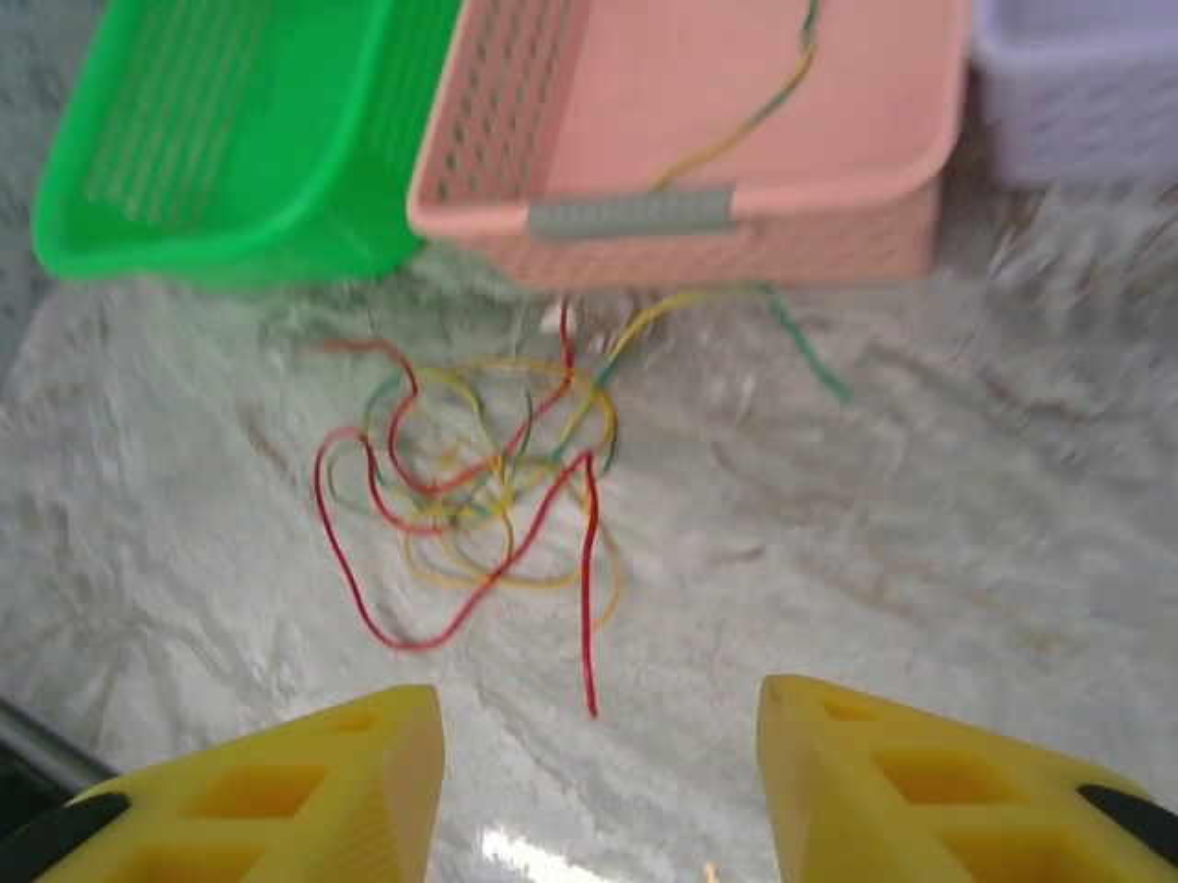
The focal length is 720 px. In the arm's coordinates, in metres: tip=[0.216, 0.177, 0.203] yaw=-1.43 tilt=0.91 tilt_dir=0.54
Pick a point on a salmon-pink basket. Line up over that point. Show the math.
Salmon-pink basket: at (571, 100)
Where the gripper would land: (839, 713)
Error right in the picture ≈ -0.095 m
Error up in the picture ≈ 0.316 m
Picture right, in the arm's axes = (cos(yaw), sin(yaw)) = (cos(-1.43), sin(-1.43)) = (0.140, -0.990)
Picture up, in the arm's axes = (-sin(yaw), cos(yaw)) = (0.990, 0.140)
Move = error right × picture right + error up × picture up = -0.095 × (0.140, -0.990) + 0.316 × (0.990, 0.140) = (0.300, 0.138) m
Goal = tip + move = (0.216, 0.177) + (0.300, 0.138) = (0.516, 0.315) m
Length of the move = √(0.300² + 0.138²) = 0.330 m
Already lined up (within 0.02 m)? 0.330 ≥ 0.02, so no
